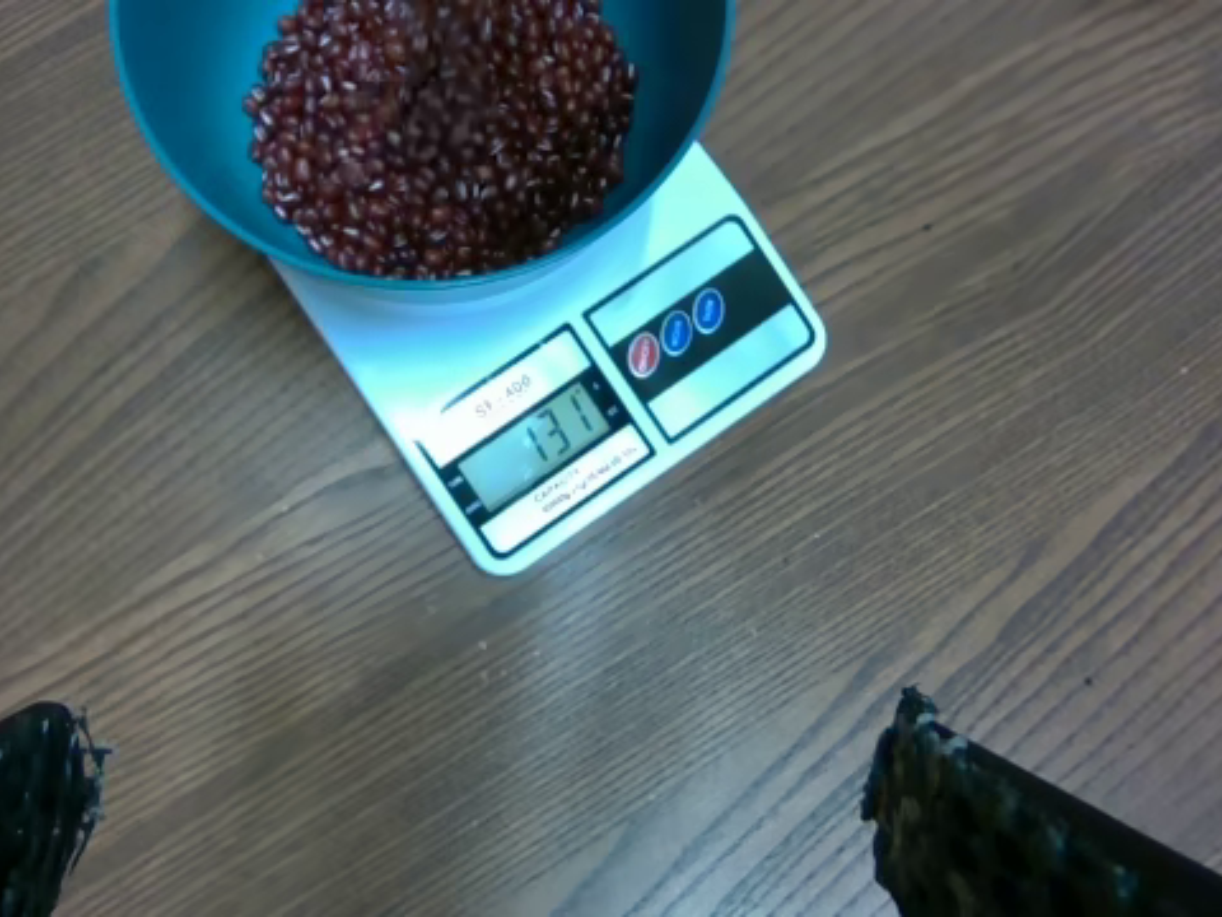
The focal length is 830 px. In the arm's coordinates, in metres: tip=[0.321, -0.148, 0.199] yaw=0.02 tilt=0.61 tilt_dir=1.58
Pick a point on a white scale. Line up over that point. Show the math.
White scale: at (551, 383)
Where the gripper would land: (481, 642)
Error right in the picture ~ 0.024 m
Error up in the picture ~ 0.091 m
Picture right, in the arm's axes = (cos(yaw), sin(yaw)) = (cos(0.02), sin(0.02)) = (1.000, 0.020)
Picture up, in the arm's axes = (-sin(yaw), cos(yaw)) = (-0.020, 1.000)
Move = error right * picture right + error up * picture up = 0.024 * (1.000, 0.020) + 0.091 * (-0.020, 1.000) = (0.022, 0.091) m
Goal = tip + move = (0.321, -0.148) + (0.022, 0.091) = (0.343, -0.057) m
Length of the move = sqrt(0.022**2 + 0.091**2) = 0.094 m
Lined up before the move (within 0.02 m)? 0.094 >= 0.02, so no
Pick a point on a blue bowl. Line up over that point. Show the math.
Blue bowl: at (189, 42)
Where the gripper would land: (481, 642)
Error right in the picture ~ -0.089 m
Error up in the picture ~ 0.182 m
Picture right, in the arm's axes = (cos(yaw), sin(yaw)) = (cos(0.02), sin(0.02)) = (1.000, 0.020)
Picture up, in the arm's axes = (-sin(yaw), cos(yaw)) = (-0.020, 1.000)
Move = error right * picture right + error up * picture up = -0.089 * (1.000, 0.020) + 0.182 * (-0.020, 1.000) = (-0.093, 0.180) m
Goal = tip + move = (0.321, -0.148) + (-0.093, 0.180) = (0.228, 0.032) m
Length of the move = sqrt((-0.093)**2 + 0.180**2) = 0.203 m
Lined up before the move (within 0.02 m)? 0.203 >= 0.02, so no
